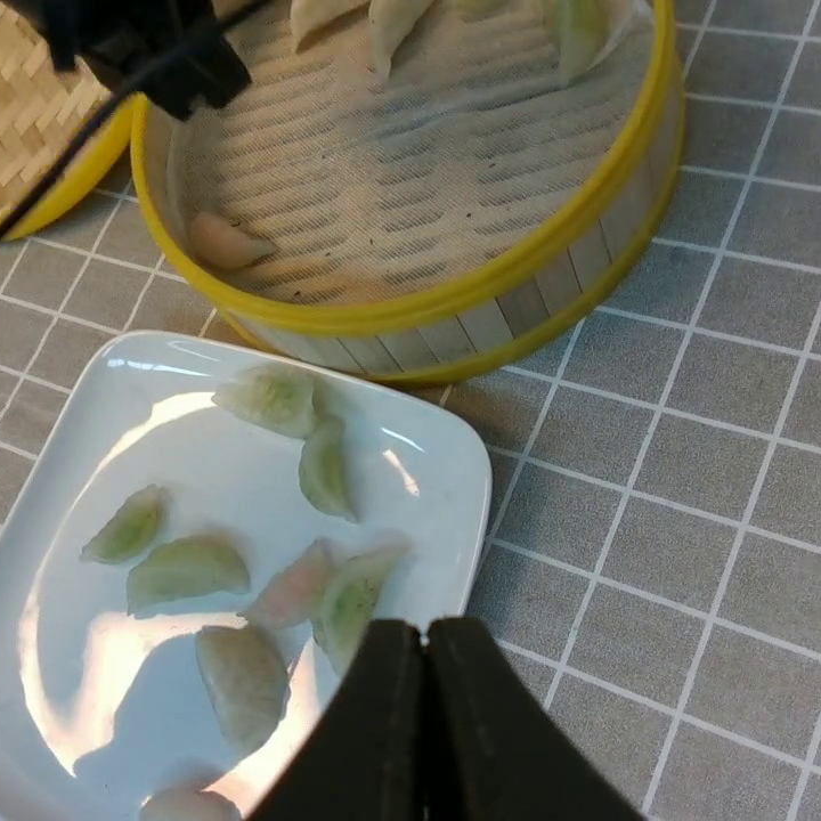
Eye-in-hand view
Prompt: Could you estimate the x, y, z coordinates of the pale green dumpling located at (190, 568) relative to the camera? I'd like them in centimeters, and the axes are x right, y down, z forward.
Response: (-9.1, 6.4, 47.6)

